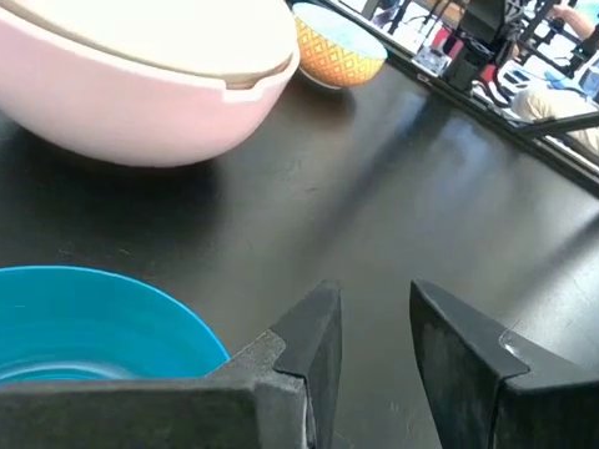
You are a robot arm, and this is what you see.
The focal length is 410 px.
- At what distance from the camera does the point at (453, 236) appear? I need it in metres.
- 0.373 metres.
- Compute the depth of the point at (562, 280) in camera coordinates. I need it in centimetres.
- 39.6 centimetres.
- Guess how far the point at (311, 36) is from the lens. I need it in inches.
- 17.5 inches.
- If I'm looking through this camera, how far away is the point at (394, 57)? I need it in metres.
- 0.697 metres.
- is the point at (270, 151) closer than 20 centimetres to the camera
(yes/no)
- No.
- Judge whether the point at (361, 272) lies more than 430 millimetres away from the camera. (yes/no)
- No.
